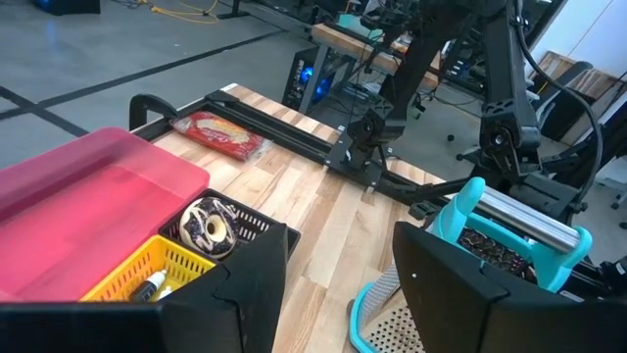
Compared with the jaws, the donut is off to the left.
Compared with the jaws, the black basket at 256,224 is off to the left.
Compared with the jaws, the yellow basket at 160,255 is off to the left.
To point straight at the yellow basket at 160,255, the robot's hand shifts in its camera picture down.
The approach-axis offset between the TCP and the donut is twenty-seven centimetres.
